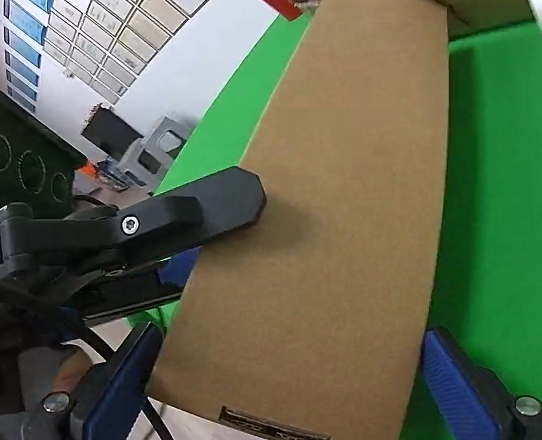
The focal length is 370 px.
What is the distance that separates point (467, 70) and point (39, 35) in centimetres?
358.0

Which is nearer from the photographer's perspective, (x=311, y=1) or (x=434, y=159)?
(x=434, y=159)

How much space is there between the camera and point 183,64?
2299mm

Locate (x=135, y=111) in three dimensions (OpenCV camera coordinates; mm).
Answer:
(-1260, -1009, 3187)

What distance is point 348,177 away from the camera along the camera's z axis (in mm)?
134

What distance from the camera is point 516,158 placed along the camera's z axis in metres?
0.160

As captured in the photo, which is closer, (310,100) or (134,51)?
(310,100)

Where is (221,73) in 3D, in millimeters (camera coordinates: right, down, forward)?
(-325, -939, 2242)

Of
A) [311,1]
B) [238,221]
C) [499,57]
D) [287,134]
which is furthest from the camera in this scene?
[311,1]

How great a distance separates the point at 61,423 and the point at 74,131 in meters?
5.083

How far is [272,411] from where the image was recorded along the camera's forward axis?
99 mm

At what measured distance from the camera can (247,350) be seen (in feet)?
0.346

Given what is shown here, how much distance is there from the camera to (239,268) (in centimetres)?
11.5

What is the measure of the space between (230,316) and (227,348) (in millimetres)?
10

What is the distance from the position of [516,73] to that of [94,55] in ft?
10.308

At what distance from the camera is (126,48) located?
7.734 ft

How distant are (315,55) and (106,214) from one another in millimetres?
115

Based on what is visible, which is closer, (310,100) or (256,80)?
(310,100)

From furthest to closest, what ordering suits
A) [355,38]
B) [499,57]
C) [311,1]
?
1. [311,1]
2. [499,57]
3. [355,38]

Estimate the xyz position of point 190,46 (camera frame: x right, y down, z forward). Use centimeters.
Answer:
(-51.6, -109.0, 212.1)

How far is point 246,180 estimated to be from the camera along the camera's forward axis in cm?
11.5

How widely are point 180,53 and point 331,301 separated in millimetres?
2458

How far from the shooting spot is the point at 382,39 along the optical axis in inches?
6.83
